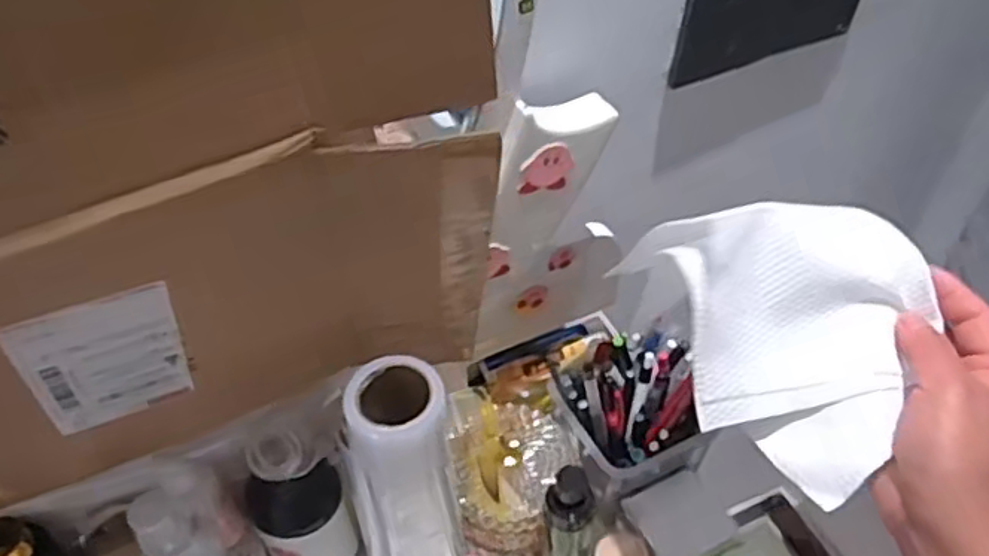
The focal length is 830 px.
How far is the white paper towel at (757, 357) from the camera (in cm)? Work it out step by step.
Edge pixels: (612, 275), (931, 275)
Real size ~ 16.8 cm
Apparent size = 931 - 612 = 319 px
Depth = focal length * real size / apparent size = 830 * 16.8 / 319 = 43.7 cm
